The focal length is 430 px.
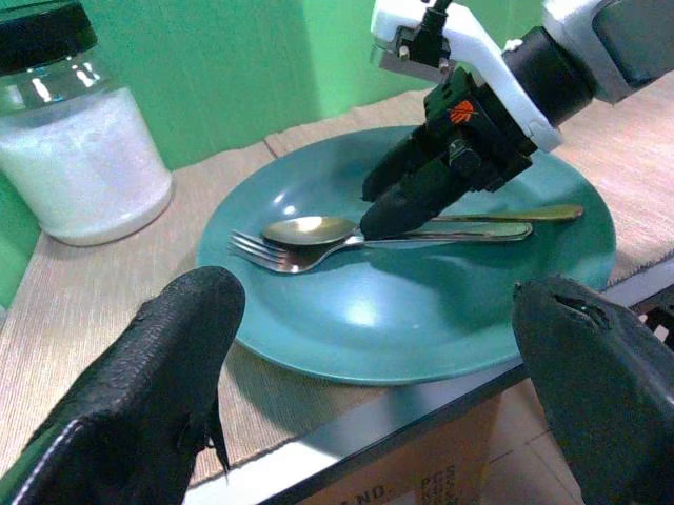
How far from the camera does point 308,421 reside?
0.195 meters

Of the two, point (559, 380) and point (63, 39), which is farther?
point (63, 39)

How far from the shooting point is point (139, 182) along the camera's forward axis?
334 millimetres

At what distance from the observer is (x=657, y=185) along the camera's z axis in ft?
0.963

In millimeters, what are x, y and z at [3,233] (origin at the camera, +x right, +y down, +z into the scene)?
(-240, -15, 302)

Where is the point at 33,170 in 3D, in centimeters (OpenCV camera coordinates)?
(-21.0, -5.6, 29.0)

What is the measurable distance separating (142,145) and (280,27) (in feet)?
0.548

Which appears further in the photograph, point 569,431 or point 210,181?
point 210,181

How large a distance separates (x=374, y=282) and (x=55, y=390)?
0.182 m

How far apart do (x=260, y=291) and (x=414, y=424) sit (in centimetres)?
10.6

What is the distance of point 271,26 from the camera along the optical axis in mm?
386

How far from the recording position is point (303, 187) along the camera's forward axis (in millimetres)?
313

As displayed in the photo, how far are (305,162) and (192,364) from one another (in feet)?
0.863

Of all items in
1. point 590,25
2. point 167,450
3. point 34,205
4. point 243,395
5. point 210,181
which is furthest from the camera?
point 210,181

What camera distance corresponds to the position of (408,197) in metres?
0.236

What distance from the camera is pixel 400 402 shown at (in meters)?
0.194

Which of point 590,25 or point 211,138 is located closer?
point 590,25

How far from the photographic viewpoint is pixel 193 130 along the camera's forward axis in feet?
1.347

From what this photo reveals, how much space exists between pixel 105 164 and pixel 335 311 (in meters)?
0.207

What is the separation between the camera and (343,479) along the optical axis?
188mm

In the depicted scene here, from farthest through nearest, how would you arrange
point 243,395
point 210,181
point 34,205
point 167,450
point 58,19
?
point 210,181 > point 34,205 > point 58,19 > point 243,395 > point 167,450

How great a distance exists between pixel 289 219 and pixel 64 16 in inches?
7.40

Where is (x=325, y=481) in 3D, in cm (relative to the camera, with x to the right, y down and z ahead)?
(-0.7, 9.8, 18.4)
